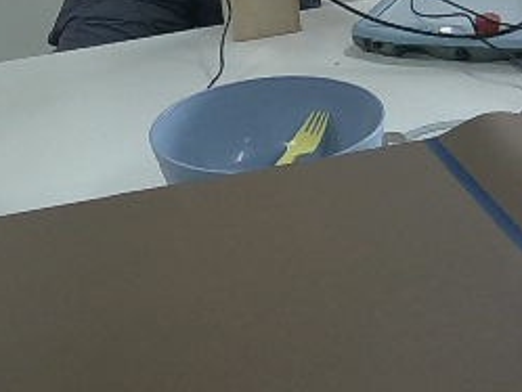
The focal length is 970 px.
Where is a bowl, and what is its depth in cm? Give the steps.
Location: (229, 128)
Edge pixels: (149, 141), (379, 104)
Span in pixels = sqrt((379 - 149)^2 + (141 - 104)^2) = 233 px
Physical span ≈ 19.5 cm
Depth = focal length * physical span / span in pixels = 970 * 19.5 / 233 = 81.2 cm
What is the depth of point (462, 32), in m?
1.128
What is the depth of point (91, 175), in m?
0.995
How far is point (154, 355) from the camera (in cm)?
52.8
